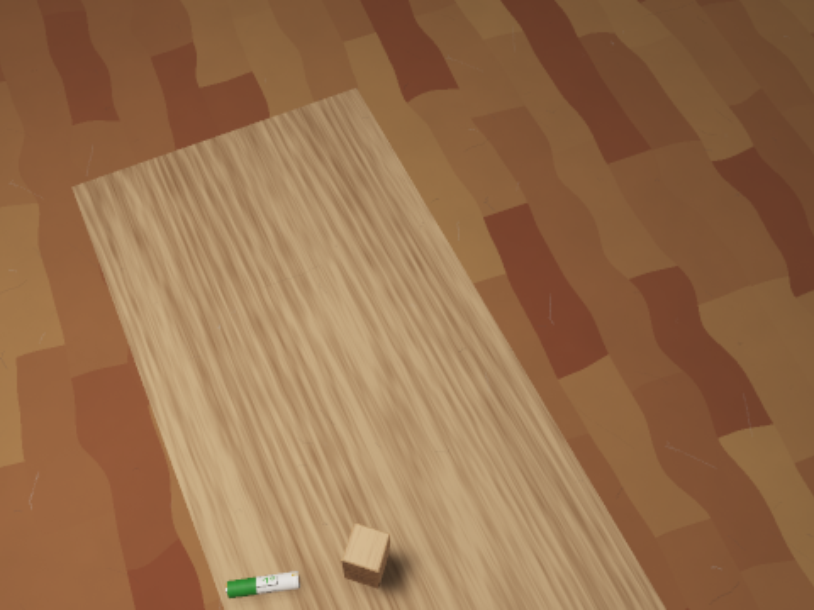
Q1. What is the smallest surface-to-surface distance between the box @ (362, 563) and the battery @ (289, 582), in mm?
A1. 28 millimeters.

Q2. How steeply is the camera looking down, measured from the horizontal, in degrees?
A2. 62 deg.

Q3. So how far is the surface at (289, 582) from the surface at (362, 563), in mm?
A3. 63 millimeters.

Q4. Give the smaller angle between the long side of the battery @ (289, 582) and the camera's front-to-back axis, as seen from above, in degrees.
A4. 78 deg.

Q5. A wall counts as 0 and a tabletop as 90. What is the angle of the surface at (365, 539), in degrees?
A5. 90 deg.

